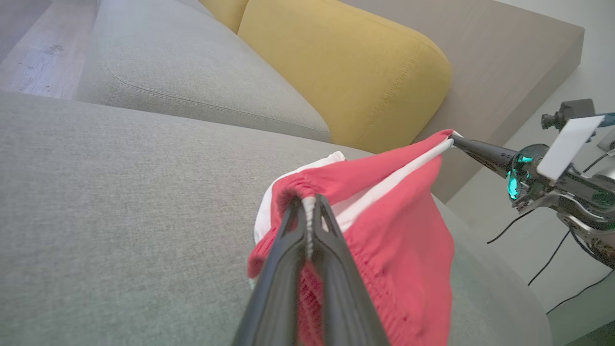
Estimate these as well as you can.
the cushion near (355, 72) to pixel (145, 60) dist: 0.542 metres
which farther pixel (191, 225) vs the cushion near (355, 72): the cushion near (355, 72)
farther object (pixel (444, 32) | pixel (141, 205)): pixel (444, 32)
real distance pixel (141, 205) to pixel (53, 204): 0.044 metres
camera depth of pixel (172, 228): 0.151 metres
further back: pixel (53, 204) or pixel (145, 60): pixel (145, 60)
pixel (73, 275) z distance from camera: 0.107 metres
